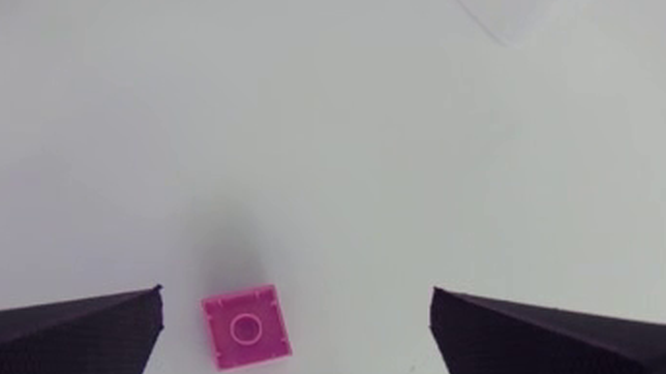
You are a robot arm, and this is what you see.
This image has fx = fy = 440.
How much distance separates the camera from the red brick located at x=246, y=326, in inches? 6.9 in.
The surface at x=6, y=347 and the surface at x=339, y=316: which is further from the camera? The surface at x=339, y=316.
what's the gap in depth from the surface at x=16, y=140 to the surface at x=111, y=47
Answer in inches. 1.3 in.
